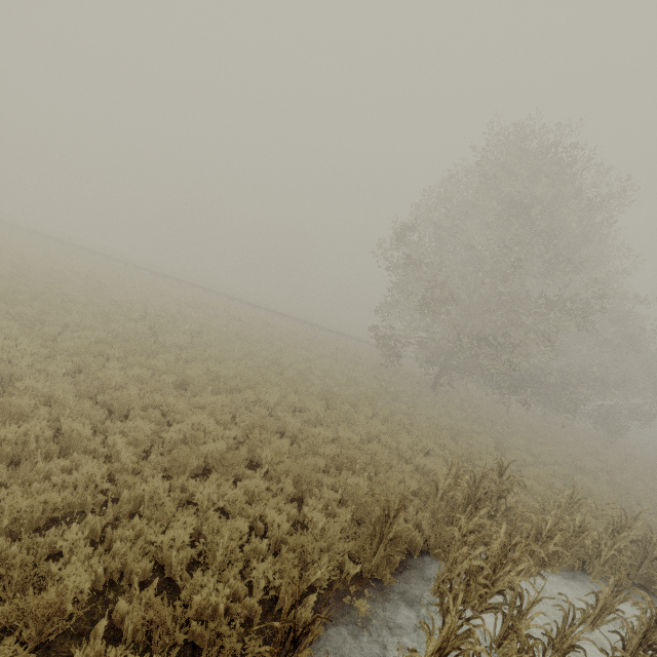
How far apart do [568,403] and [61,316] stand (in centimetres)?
2910

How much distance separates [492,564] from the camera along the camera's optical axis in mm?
5863

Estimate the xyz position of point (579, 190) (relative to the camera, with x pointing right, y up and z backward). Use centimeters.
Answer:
(1332, 733, -1744)

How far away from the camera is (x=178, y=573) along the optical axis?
4.45 metres

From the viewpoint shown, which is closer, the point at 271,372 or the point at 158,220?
the point at 271,372

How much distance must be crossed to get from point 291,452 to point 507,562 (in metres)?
4.91

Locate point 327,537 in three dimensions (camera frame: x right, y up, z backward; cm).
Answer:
(-1, -366, -576)

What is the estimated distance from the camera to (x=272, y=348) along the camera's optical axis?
1970cm

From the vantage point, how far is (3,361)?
23.8 ft

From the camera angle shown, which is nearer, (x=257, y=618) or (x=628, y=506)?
(x=257, y=618)

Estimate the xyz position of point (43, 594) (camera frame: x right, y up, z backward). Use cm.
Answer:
(-283, -265, -327)

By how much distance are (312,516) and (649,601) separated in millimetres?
6336

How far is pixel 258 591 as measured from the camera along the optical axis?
4602 millimetres

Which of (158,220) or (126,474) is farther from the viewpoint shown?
(158,220)

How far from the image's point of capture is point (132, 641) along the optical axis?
3666 mm

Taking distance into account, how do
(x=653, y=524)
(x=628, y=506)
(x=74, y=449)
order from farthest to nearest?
(x=628, y=506) > (x=653, y=524) > (x=74, y=449)

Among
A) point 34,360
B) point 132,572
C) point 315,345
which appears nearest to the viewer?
point 132,572

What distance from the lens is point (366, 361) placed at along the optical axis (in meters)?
25.5

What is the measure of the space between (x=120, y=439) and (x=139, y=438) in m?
0.33

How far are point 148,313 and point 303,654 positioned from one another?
51.2ft

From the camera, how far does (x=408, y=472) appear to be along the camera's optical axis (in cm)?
944

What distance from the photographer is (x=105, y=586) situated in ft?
13.5
